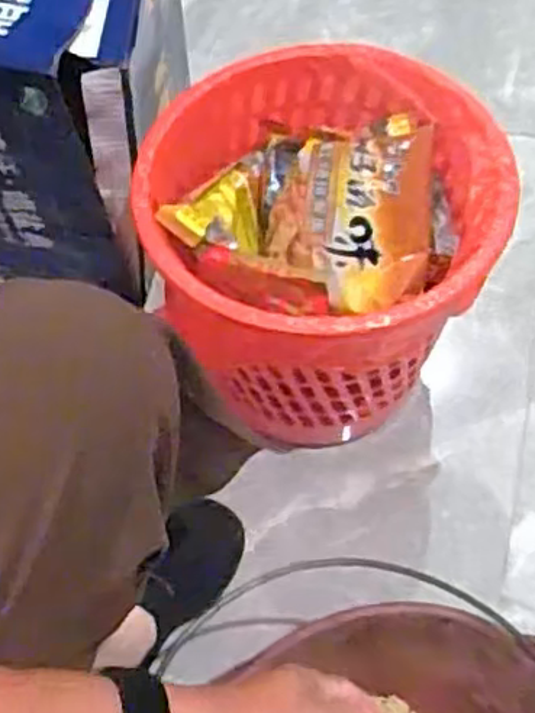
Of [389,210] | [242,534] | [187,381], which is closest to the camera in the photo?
[187,381]

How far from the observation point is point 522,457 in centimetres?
84.3

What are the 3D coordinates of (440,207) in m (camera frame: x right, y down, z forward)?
(0.140, -0.123, 0.755)

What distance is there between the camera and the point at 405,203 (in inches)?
26.92

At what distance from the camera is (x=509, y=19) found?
1160mm

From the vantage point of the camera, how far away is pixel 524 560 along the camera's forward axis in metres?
0.794

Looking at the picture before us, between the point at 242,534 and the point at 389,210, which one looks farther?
the point at 242,534

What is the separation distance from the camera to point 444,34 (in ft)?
3.769

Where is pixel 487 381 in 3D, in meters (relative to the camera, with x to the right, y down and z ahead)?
(0.207, 0.024, 0.873)

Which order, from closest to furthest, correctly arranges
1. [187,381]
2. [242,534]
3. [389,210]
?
[187,381] → [389,210] → [242,534]

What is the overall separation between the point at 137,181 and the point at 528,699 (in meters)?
0.452

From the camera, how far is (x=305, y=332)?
608 millimetres

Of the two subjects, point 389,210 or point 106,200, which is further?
point 106,200

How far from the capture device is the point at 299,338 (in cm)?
61.3

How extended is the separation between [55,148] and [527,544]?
0.529m

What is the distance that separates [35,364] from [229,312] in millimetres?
266

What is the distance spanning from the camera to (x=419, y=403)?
86.2 cm

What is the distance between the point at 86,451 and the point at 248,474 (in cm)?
45.6

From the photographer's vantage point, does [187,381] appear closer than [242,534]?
Yes

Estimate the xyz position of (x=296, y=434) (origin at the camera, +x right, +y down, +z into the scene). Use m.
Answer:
(0.025, 0.072, 0.833)

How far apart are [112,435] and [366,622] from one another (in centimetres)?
30.5

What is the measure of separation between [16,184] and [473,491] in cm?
49.5

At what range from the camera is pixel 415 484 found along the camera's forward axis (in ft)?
2.717
